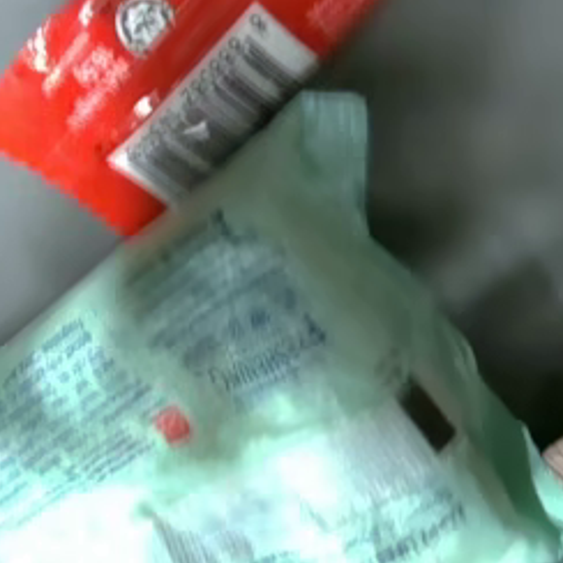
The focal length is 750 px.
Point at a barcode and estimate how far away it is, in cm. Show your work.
Pixel: (250, 72)
Edge pixels: (144, 186), (287, 35)
Span in the image = √((287 - 144)² + (186 - 35)²) = 208 px
Actual span ≈ 3.1 cm
Depth = focal length · actual span / span in the image = 750 · 3.1 / 208 = 11.2 cm
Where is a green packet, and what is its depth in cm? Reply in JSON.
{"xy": [234, 451], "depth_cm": 10.9}
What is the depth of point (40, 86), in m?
0.11
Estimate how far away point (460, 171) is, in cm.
11.8
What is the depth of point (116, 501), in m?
0.11
